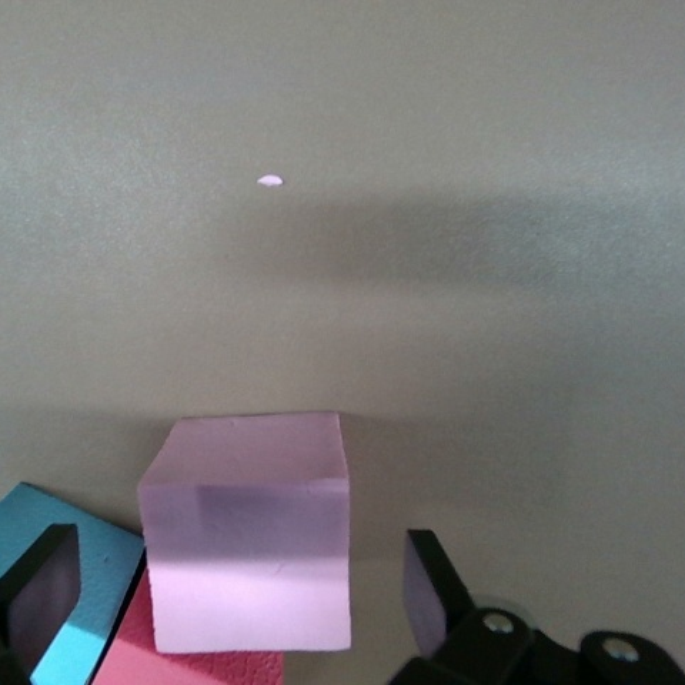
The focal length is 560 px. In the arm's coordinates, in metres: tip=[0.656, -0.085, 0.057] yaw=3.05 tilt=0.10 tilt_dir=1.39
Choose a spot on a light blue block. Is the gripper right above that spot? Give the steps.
Light blue block: at (4, 534)
Spot straight below the gripper: (243, 551)
Error right in the picture ≈ -0.088 m
Error up in the picture ≈ -0.009 m, ignoring height (the point only appears above the landing spot because of the viewpoint)
Picture right, in the arm's axes = (cos(yaw), sin(yaw)) = (cos(3.05), sin(3.05)) = (-0.996, 0.091)
Picture up, in the arm's axes = (-sin(yaw), cos(yaw)) = (-0.091, -0.996)
Move = error right × picture right + error up × picture up = -0.088 × (-0.996, 0.091) + (-0.009) × (-0.091, -0.996) = (0.088, 0.001) m
Goal = tip + move = (0.656, -0.085) + (0.088, 0.001) = (0.744, -0.084) m
Distance to move = √(0.088² + 0.001²) = 0.088 m
Lined up (within 0.02 m)? 0.088 ≥ 0.02, so no
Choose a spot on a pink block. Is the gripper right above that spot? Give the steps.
Pink block: at (241, 493)
Spot straight below the gripper: (243, 551)
Error right in the picture ≈ 0.000 m
Error up in the picture ≈ 0.019 m
Picture right, in the arm's axes = (cos(yaw), sin(yaw)) = (cos(3.05), sin(3.05)) = (-0.996, 0.091)
Picture up, in the arm's axes = (-sin(yaw), cos(yaw)) = (-0.091, -0.996)
Move = error right × picture right + error up × picture up = 0.000 × (-0.996, 0.091) + 0.019 × (-0.091, -0.996) = (-0.002, -0.019) m
Goal = tip + move = (0.656, -0.085) + (-0.002, -0.019) = (0.654, -0.104) m
Distance to move = √((-0.002)² + (-0.019)²) = 0.019 m
Lined up (within 0.02 m)? 0.019 < 0.02, so yes
